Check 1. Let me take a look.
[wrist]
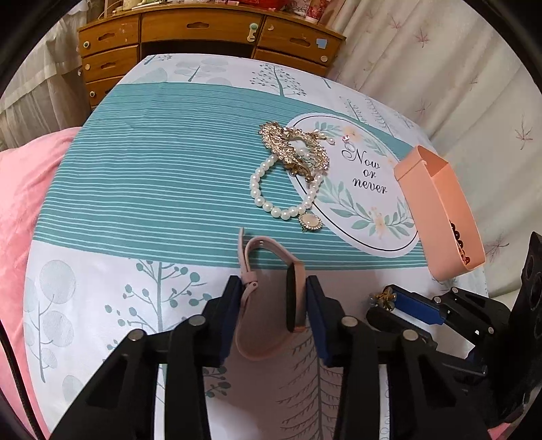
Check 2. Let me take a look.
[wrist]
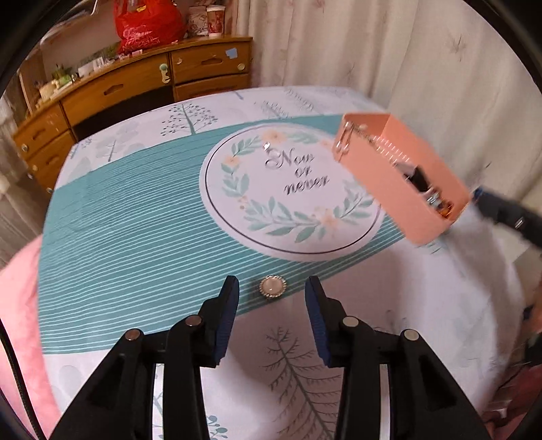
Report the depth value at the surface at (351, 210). About 194 mm.
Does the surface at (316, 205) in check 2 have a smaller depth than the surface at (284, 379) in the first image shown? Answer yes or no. No.
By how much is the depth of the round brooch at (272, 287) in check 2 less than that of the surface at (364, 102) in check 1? 178 mm.
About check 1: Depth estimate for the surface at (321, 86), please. About 293 mm.
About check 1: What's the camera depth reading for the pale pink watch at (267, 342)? About 118 mm.
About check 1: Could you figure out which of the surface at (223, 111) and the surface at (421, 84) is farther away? The surface at (421, 84).
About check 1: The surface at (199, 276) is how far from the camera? About 125 mm.
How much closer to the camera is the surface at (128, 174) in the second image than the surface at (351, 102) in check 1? 103 mm.
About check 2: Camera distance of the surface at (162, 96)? About 647 mm.
